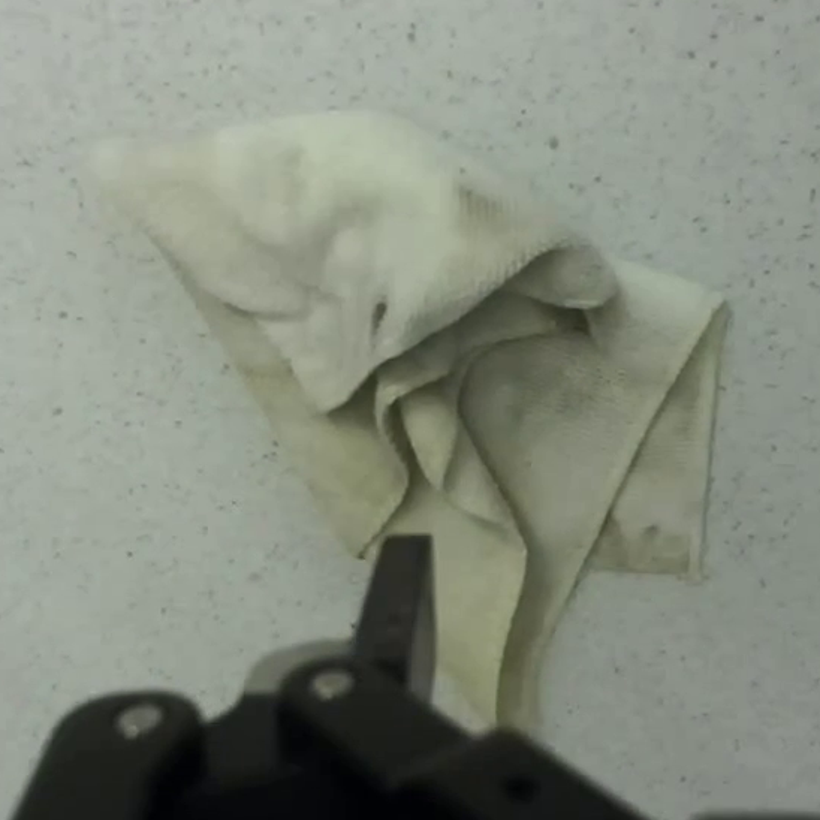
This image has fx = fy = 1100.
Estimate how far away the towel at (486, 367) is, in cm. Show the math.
Real size ≈ 18.1 cm
Edges: (289, 118), (649, 572)
Size in pixels = √((649 − 289)² + (572 − 118)²) = 579 px
Depth = focal length × real size / size in pixels = 1100 × 18.1 / 579 = 34.4 cm
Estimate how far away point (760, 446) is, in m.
0.342
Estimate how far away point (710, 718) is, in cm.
38.7
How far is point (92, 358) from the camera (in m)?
0.354
